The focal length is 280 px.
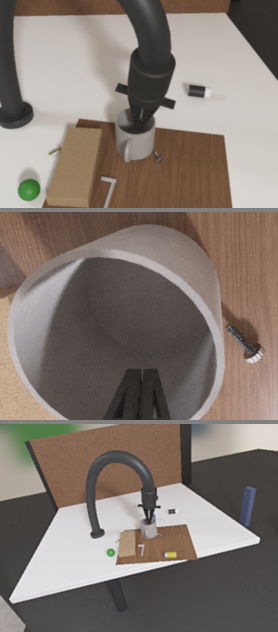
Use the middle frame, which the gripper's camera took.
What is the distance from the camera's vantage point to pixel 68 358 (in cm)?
16.0

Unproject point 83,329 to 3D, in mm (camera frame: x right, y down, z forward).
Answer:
(-34, 8, 183)

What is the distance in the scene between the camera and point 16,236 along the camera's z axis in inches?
7.65

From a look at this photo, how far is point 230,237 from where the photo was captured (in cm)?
16.1

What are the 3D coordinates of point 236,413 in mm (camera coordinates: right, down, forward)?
(75, 75, 211)

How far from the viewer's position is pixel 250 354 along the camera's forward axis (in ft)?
0.582

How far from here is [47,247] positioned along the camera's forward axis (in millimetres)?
192

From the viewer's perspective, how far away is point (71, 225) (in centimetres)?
18.2

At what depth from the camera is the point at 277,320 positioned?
0.174 metres

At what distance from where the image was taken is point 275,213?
0.150 m

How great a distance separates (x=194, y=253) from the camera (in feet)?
0.462
